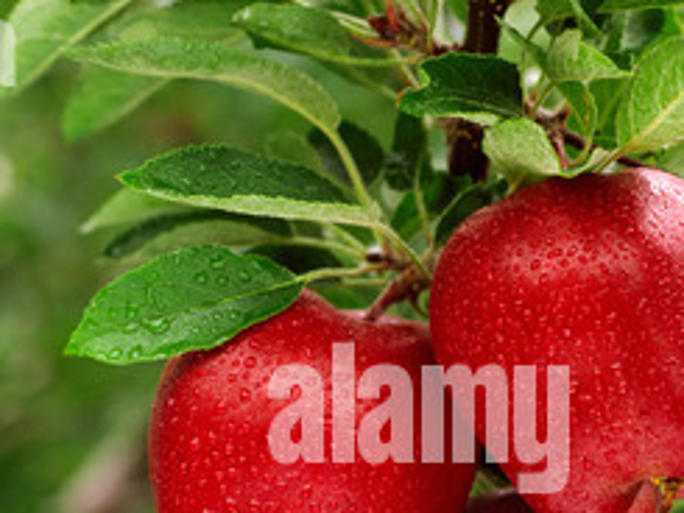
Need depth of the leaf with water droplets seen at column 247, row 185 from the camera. Approximately 0.472 m.
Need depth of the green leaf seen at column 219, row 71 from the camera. Approximately 0.483 m.
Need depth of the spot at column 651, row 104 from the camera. Approximately 0.449 m.
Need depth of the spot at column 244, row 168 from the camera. Approximately 0.476 m.
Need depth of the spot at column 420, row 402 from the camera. Approximately 0.481 m.
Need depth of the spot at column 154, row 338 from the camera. Approximately 0.459 m.
